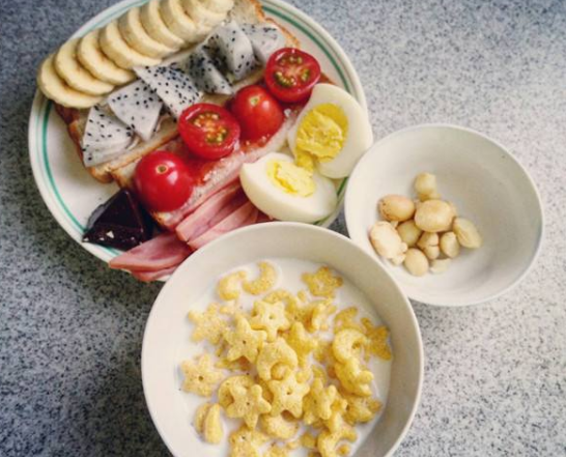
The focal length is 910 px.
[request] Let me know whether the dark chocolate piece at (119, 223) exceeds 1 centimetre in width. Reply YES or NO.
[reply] YES
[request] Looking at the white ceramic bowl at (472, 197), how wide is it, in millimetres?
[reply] It's about 113 millimetres across.
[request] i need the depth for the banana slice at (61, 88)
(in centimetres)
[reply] About 52.2 centimetres.
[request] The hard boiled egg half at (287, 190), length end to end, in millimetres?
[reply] Looks like 58 millimetres.
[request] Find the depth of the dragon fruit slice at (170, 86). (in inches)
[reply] 20.7 inches from the camera.
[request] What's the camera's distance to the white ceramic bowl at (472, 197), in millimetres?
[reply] 539 millimetres from the camera.
